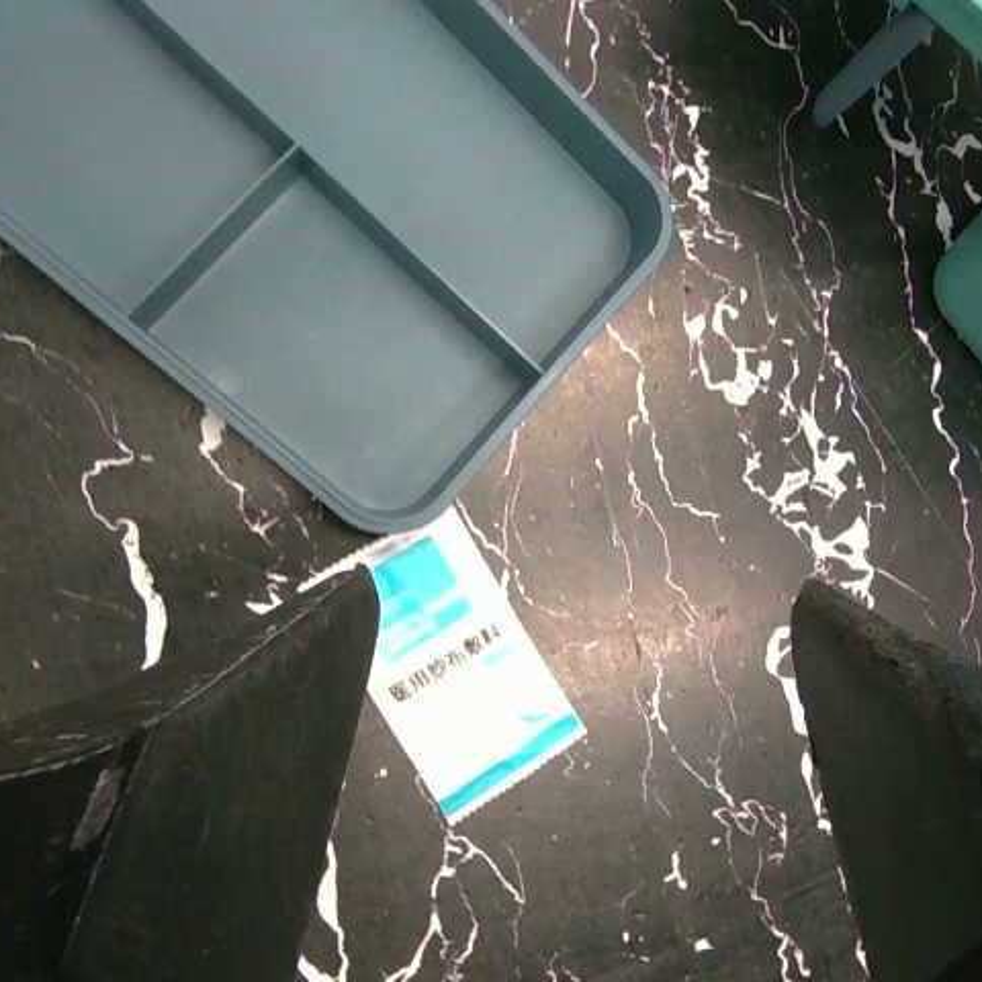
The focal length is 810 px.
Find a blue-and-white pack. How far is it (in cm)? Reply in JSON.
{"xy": [465, 690], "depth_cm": 28.8}
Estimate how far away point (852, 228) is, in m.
0.33
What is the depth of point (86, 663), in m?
0.25
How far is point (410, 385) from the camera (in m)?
0.28
